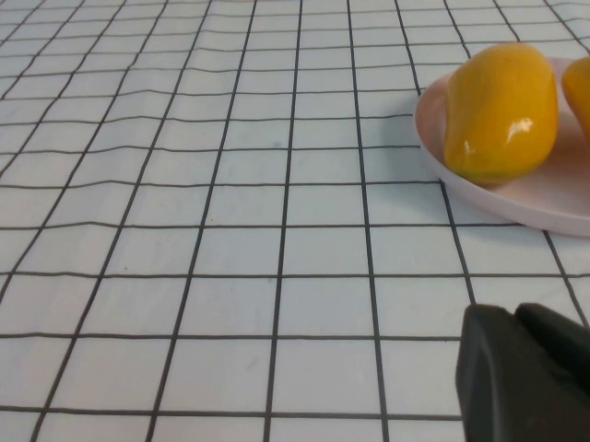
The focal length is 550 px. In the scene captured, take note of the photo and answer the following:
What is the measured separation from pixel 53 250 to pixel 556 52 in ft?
1.385

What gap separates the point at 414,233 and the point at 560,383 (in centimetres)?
24.2

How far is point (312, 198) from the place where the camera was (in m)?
0.348

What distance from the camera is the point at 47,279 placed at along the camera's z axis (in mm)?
311

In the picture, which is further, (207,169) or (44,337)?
(207,169)

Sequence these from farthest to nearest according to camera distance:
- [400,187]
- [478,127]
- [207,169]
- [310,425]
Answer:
1. [207,169]
2. [400,187]
3. [478,127]
4. [310,425]

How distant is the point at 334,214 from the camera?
13.22 inches

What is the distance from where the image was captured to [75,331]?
282 millimetres

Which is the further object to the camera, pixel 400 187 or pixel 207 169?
pixel 207 169

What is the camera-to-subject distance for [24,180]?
382 millimetres

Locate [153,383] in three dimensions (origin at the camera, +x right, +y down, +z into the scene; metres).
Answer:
(-0.063, 0.071, 0.256)

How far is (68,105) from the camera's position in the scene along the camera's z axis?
0.457 meters

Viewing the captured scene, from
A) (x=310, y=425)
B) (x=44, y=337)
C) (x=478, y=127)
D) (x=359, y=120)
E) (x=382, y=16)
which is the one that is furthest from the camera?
(x=382, y=16)

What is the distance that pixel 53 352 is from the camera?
273mm

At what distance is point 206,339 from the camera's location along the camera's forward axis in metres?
0.272

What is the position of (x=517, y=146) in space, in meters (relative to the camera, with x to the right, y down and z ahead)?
(0.121, -0.044, 0.301)

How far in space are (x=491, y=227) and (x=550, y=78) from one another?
3.62 inches

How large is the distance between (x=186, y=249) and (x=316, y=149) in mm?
123

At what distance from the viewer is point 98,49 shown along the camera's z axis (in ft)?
1.753

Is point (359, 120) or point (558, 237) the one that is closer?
point (558, 237)

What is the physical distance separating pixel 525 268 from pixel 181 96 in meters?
0.297

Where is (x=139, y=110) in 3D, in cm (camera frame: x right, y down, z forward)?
(-11.9, -9.3, 44.0)

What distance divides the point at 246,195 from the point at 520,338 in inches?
10.75
